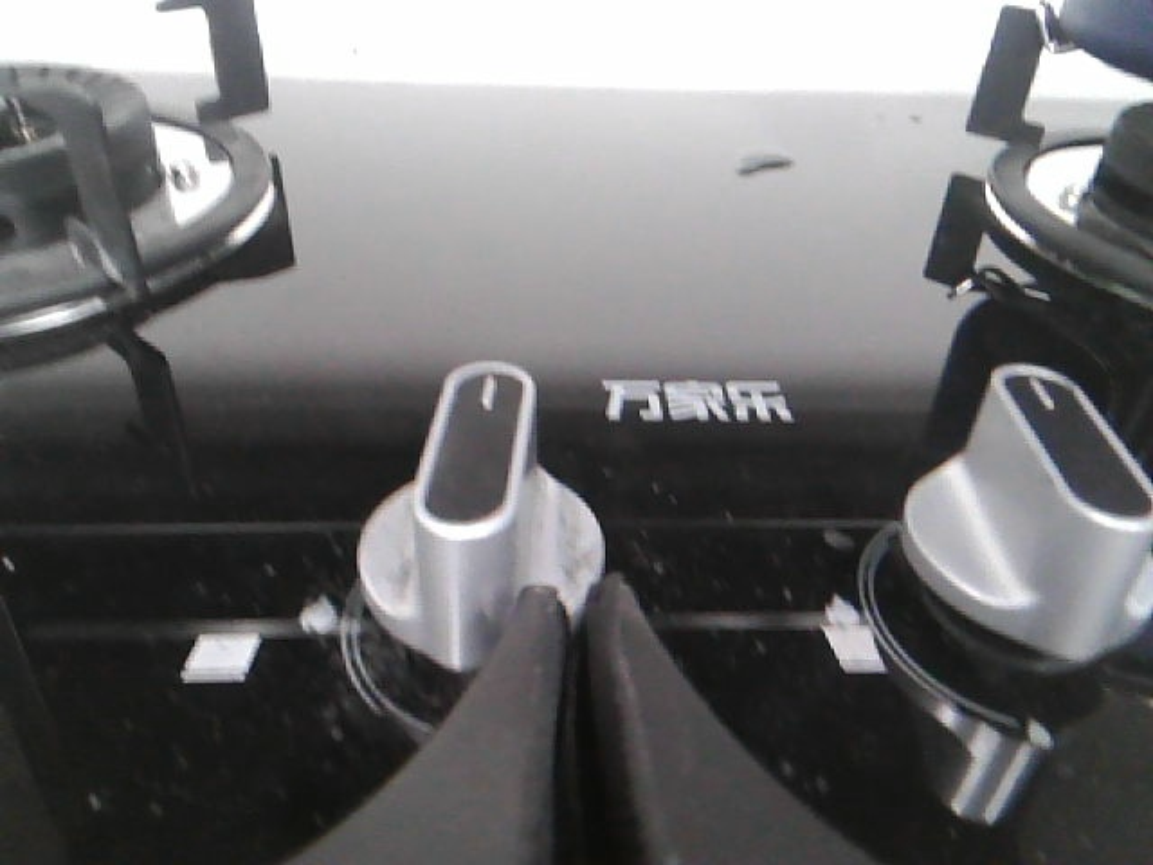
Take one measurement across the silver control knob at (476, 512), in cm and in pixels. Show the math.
Actual span ≈ 3.9 cm
Edge pixels: (359, 566), (552, 479)
Span in pixels = √((552 - 359)² + (566 - 479)²) = 212 px
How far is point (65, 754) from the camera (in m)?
0.149
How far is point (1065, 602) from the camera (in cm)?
14.3
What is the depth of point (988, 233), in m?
0.329
